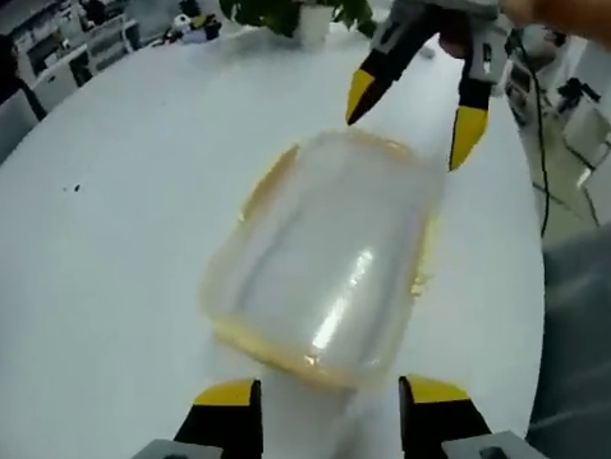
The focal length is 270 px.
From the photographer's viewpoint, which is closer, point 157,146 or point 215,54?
point 157,146

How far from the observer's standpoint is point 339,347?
0.184 meters

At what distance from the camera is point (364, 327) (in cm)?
19.3

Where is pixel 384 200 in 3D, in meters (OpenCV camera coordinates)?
(0.079, -0.031, 0.267)

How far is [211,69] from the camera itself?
47.2 centimetres

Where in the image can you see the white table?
(95,226)

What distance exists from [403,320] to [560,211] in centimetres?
219.2

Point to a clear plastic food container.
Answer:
(325, 260)

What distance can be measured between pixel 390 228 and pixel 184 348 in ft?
0.680

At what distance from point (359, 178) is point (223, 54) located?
1.690 feet

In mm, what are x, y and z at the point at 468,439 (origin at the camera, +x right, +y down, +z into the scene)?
(43, 56, 47)

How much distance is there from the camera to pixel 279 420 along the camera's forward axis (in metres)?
0.153

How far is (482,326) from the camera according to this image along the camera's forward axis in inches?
7.50

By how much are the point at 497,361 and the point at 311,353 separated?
164mm

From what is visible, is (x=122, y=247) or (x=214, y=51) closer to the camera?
(x=122, y=247)

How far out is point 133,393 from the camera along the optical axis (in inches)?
6.02

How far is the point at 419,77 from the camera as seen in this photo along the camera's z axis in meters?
0.485

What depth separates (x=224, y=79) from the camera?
0.433 metres

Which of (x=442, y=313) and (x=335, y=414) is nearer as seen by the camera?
(x=335, y=414)
